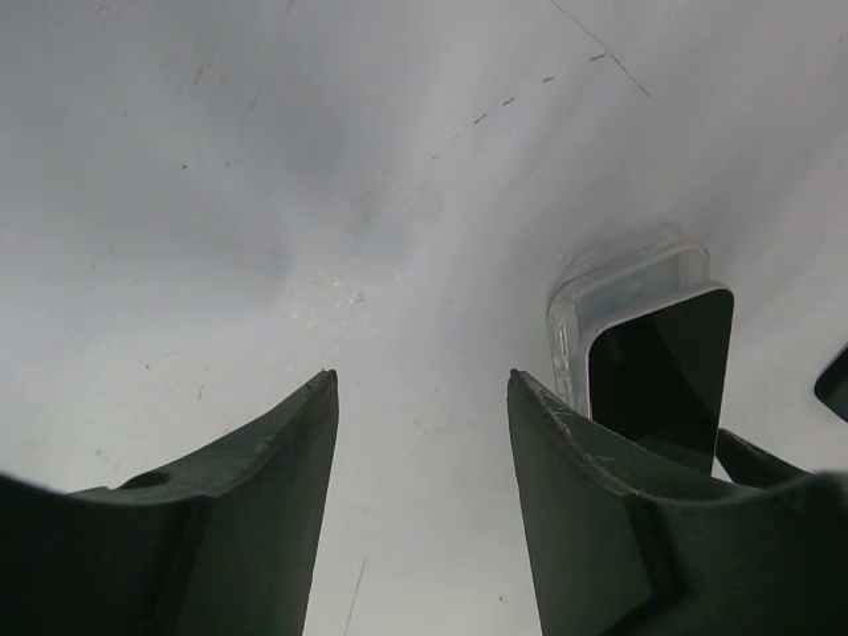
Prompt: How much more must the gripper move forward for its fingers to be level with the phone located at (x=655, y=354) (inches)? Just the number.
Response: 1.8

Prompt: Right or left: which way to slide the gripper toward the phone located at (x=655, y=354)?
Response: right

